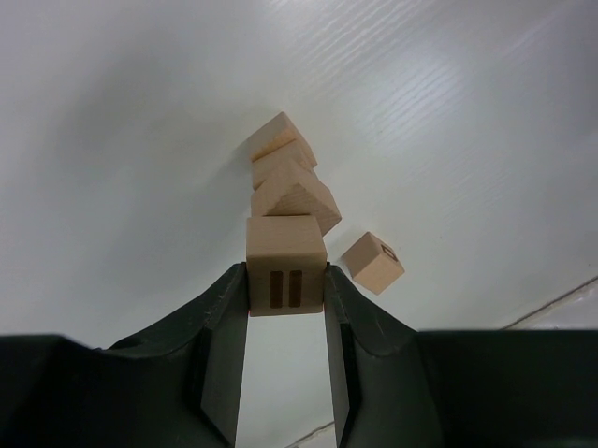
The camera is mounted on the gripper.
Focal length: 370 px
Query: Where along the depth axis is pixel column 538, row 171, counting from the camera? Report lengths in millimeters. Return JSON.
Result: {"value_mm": 274}
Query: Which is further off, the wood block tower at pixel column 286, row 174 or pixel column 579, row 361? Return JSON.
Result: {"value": "wood block tower at pixel column 286, row 174"}
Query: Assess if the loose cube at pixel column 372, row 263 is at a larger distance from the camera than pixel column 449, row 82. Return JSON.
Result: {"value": true}
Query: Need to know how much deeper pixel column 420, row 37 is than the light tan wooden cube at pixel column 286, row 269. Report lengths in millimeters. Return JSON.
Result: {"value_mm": 75}
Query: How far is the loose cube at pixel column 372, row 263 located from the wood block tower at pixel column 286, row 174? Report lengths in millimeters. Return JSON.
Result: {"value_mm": 126}
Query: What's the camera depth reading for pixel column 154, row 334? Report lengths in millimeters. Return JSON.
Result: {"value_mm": 78}
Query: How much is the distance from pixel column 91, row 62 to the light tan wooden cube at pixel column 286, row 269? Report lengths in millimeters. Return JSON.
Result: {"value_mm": 160}
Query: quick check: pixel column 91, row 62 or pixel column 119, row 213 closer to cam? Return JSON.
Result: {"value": "pixel column 91, row 62"}
